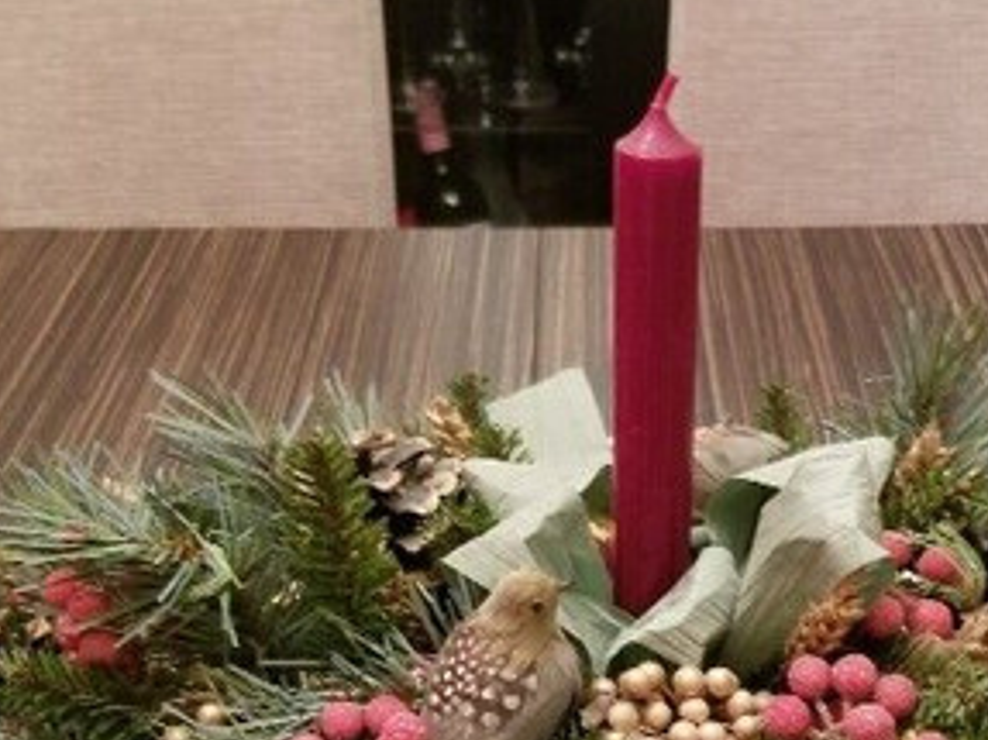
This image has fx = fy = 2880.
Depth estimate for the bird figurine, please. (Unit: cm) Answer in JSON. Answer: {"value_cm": 78.0}
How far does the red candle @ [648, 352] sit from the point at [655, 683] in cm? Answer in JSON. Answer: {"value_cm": 9.3}
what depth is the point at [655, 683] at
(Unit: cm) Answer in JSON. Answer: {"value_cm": 81.6}
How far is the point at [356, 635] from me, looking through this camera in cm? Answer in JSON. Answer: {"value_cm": 84.9}
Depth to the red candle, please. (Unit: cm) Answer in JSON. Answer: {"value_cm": 79.6}
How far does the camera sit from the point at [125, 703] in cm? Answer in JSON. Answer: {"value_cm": 84.5}
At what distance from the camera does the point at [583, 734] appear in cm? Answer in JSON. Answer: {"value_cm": 81.1}
